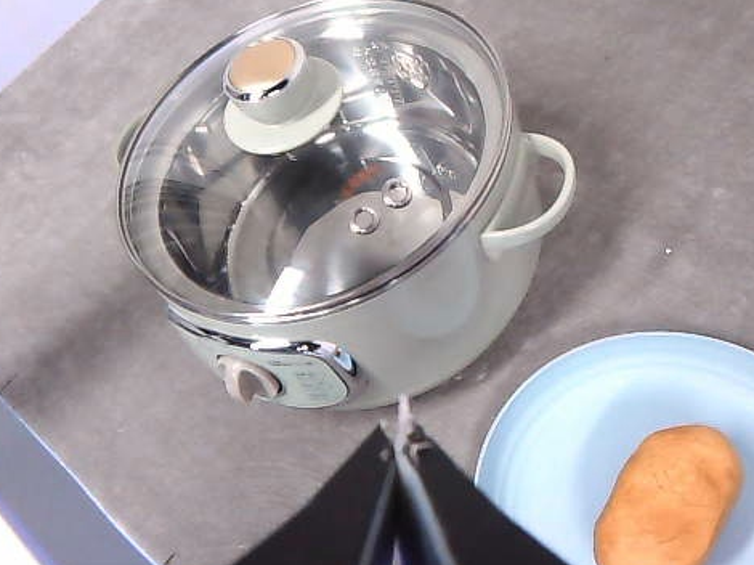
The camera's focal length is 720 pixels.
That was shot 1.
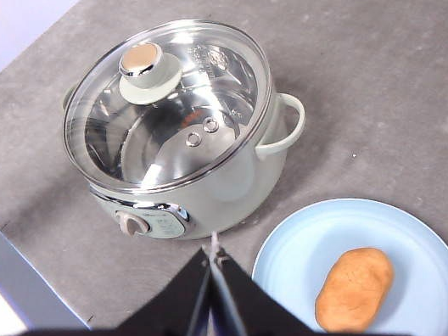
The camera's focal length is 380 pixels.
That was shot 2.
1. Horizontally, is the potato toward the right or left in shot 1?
Right
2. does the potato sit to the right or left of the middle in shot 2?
Right
